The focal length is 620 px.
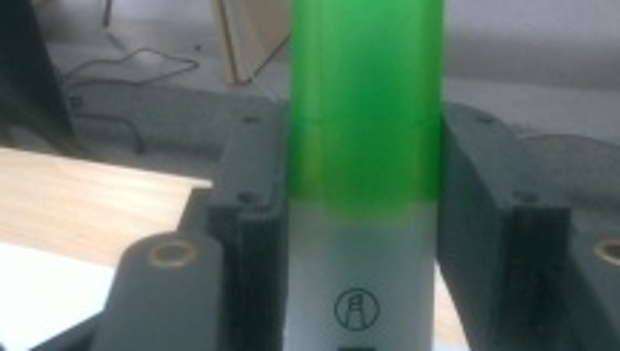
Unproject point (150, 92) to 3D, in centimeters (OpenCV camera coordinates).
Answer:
(-49.3, -25.7, 189.8)

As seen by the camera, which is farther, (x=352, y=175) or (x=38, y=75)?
(x=38, y=75)

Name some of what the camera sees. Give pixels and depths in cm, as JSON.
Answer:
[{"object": "green-capped marker", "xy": [367, 201], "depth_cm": 9.3}]

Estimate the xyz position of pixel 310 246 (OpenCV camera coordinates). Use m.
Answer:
(0.000, 0.011, 0.095)

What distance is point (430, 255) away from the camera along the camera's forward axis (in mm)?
97

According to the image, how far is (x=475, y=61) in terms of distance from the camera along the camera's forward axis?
183.3cm

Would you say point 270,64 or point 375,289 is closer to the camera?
point 375,289

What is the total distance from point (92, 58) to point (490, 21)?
1.360 meters

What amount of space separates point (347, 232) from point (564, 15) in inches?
84.49

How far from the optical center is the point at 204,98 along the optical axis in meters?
1.845

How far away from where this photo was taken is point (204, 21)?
7.426 feet

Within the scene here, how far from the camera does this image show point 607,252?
2.84 inches

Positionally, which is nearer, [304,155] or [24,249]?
[304,155]

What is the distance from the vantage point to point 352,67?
0.292 feet

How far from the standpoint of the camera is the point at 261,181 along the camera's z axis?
0.258 feet

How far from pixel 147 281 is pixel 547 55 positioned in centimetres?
191.9

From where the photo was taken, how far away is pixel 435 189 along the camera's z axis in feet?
0.311

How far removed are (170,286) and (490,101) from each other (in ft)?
5.517
